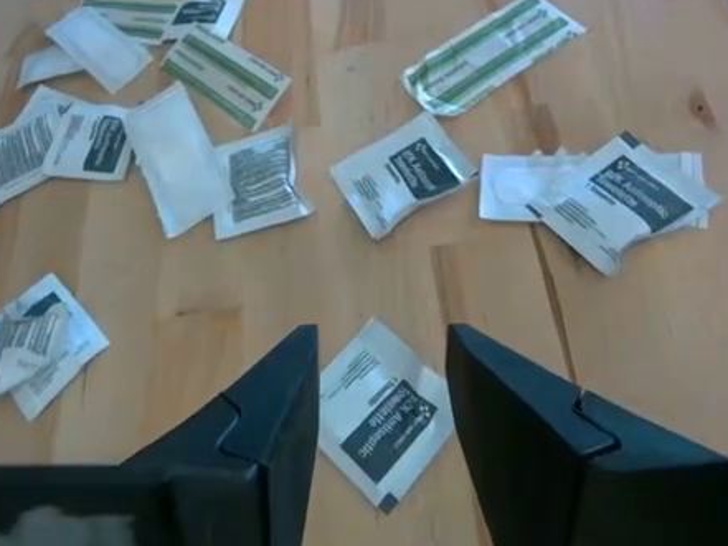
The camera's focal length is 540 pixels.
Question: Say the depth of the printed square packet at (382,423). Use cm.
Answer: Around 21.3 cm.

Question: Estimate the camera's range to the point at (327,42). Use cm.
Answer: The point at (327,42) sits about 30.0 cm away.

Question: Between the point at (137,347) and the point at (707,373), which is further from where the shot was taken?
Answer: It's the point at (137,347).

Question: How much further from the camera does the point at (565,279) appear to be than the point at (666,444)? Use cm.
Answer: 15.9 cm.

